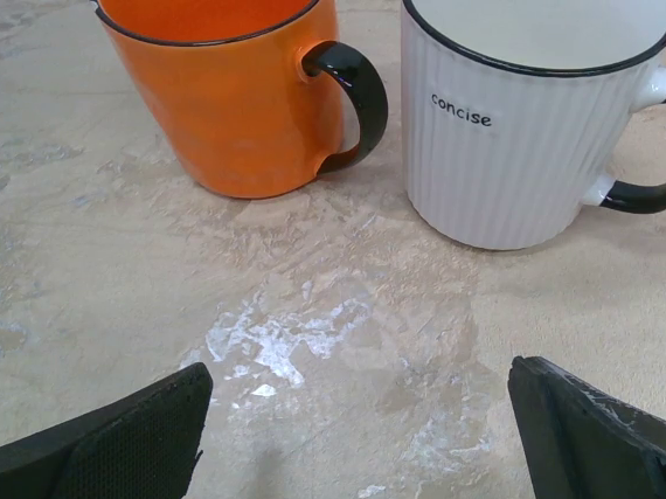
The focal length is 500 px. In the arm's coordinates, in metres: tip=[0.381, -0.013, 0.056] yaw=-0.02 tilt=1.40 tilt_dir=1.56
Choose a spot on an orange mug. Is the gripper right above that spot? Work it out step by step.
Orange mug: at (227, 59)
Spot straight below the gripper: (375, 418)
Offset right in the picture ≈ -0.048 m
Offset up in the picture ≈ 0.095 m
Picture right, in the arm's axes = (cos(yaw), sin(yaw)) = (cos(-0.02), sin(-0.02)) = (1.000, -0.020)
Picture up, in the arm's axes = (-sin(yaw), cos(yaw)) = (0.020, 1.000)
Move = offset right × picture right + offset up × picture up = -0.048 × (1.000, -0.020) + 0.095 × (0.020, 1.000) = (-0.046, 0.096) m
Target = tip + move = (0.381, -0.013) + (-0.046, 0.096) = (0.335, 0.083) m
Length of the move = √((-0.046)² + 0.096²) = 0.106 m
Lined up (within 0.02 m)? 0.106 ≥ 0.02, so no
